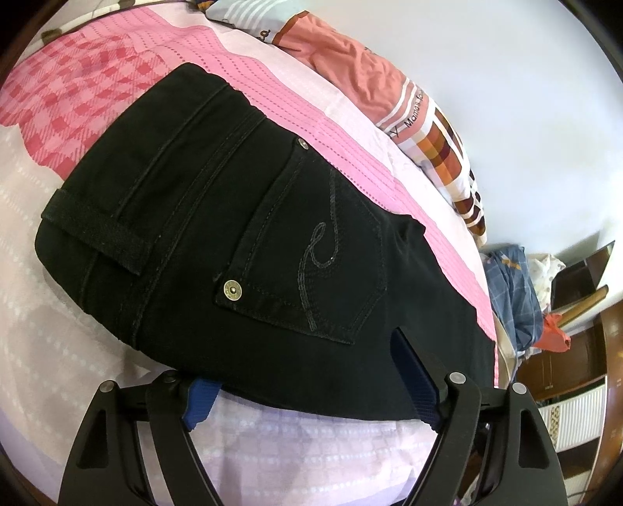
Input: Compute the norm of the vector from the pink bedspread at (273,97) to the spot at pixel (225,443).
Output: 31.7 centimetres.
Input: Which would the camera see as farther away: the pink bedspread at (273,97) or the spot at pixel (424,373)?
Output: The pink bedspread at (273,97).
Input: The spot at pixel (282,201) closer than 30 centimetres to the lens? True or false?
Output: True.
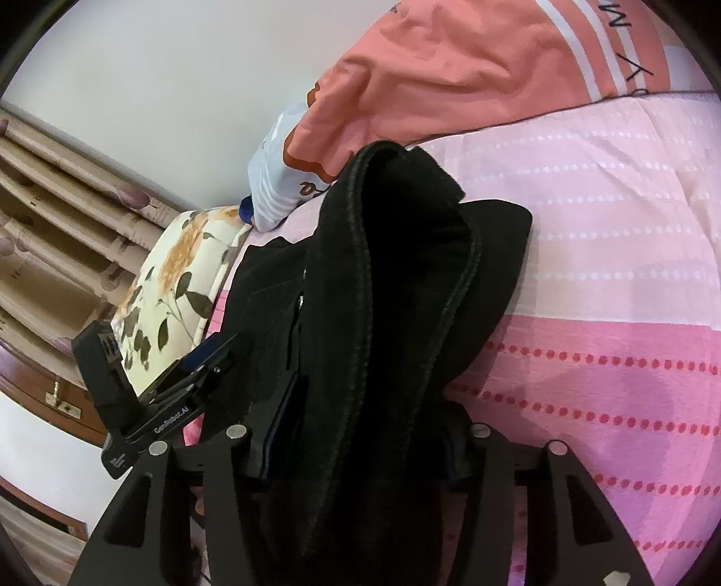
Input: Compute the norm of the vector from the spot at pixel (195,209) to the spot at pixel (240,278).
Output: 76.6 centimetres.
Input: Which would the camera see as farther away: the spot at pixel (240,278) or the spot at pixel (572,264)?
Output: The spot at pixel (240,278).
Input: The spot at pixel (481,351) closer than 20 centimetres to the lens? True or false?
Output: True.
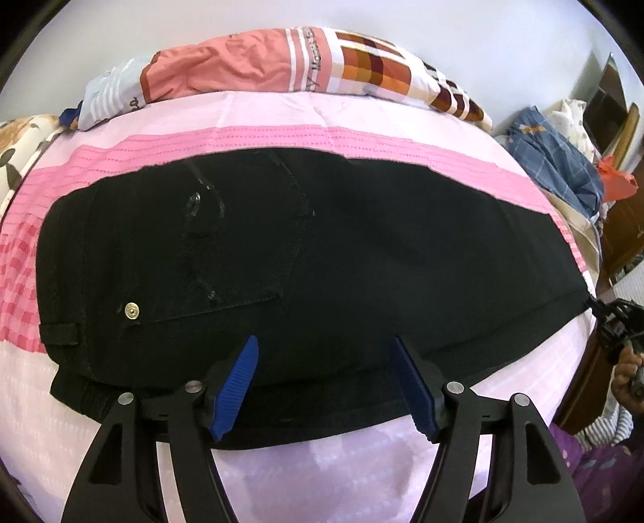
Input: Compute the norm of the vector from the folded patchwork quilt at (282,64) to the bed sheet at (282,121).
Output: 14.8 centimetres.
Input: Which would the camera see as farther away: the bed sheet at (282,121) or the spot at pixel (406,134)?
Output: The spot at pixel (406,134).
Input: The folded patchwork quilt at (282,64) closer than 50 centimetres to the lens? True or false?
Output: True.
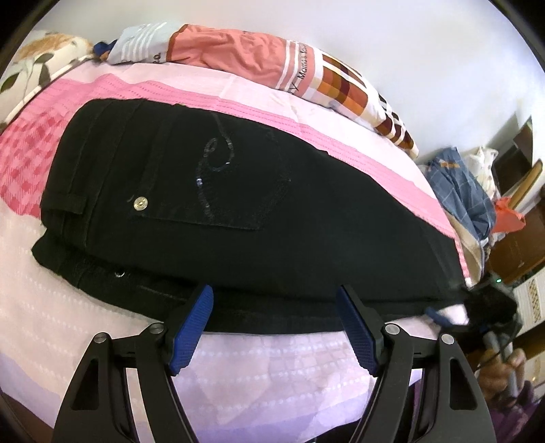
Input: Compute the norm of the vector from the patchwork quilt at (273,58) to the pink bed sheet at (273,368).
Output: 53.8 centimetres.
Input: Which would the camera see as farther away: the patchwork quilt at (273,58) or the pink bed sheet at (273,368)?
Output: The patchwork quilt.
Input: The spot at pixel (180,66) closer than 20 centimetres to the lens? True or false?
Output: False.
